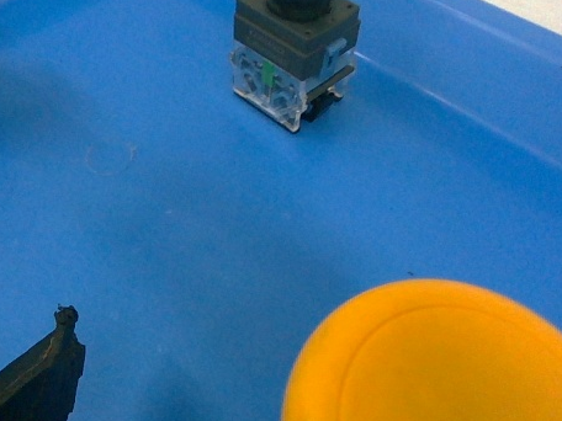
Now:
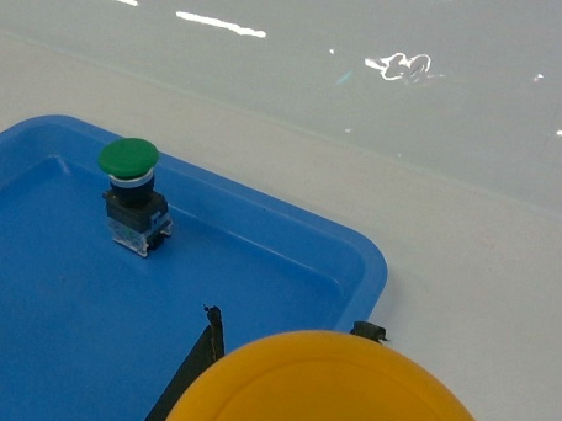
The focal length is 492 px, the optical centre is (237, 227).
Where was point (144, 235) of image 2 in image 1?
[305, 86]
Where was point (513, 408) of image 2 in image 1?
out of view
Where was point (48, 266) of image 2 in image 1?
[112, 124]
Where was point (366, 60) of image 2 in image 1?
out of view
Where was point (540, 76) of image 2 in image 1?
out of view
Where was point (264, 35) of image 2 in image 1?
out of view
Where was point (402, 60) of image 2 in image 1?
out of view
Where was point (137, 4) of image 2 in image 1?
out of view
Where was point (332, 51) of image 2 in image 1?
out of view
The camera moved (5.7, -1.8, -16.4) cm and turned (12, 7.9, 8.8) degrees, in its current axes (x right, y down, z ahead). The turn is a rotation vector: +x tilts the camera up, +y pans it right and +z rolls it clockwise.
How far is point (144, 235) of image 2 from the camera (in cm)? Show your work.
In image 1: (305, 86)
Lens distortion: small
Corrected for the turn = (305, 86) rotated by (-12, -7.9, -8.8) degrees = (222, 190)
Parallax in x = 222 − 144 = 78 px
Pixels from centre = 222 − 237 = -15 px
Depth = (focal length × move right − pixels from centre × move ahead) / parallax = (492 × 5.7 − (-15) × (-16.4)) / 78 = (2804.4 − 246) / 78 = 2558.4 / 78 = 32.8 cm
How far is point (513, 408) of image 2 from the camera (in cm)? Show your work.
In image 1: out of view, so can't triangulate
Depth by eye ≈ 27.5 cm
